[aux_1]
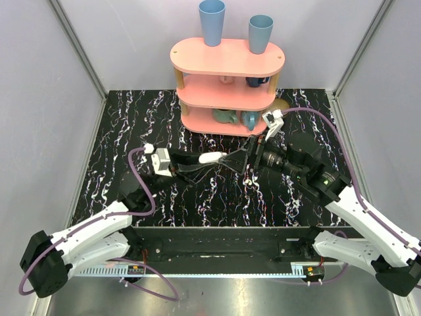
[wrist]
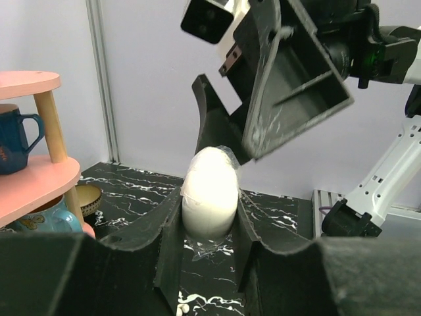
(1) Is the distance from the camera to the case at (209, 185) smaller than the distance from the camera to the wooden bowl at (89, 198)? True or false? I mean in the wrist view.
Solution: true
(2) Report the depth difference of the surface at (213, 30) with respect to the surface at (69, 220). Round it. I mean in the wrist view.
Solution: -8 inches, approximately.
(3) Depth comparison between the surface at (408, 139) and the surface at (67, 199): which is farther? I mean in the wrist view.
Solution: The surface at (67, 199) is further.
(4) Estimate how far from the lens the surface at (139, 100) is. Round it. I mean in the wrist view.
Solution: Roughly 34 inches.
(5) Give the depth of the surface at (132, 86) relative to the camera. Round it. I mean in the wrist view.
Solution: About 34 inches.
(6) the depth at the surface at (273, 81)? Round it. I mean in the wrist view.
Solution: Close to 6 inches.
